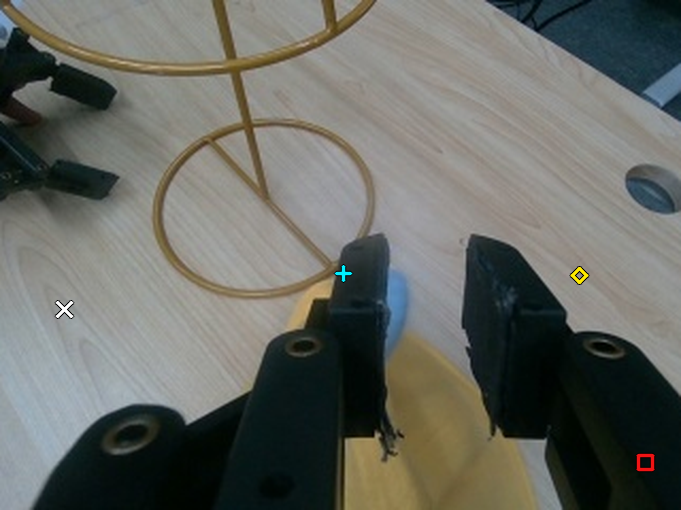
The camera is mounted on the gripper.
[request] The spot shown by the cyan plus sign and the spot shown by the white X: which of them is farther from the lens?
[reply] The spot shown by the white X.
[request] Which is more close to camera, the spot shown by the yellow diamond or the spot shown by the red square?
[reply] The spot shown by the red square.
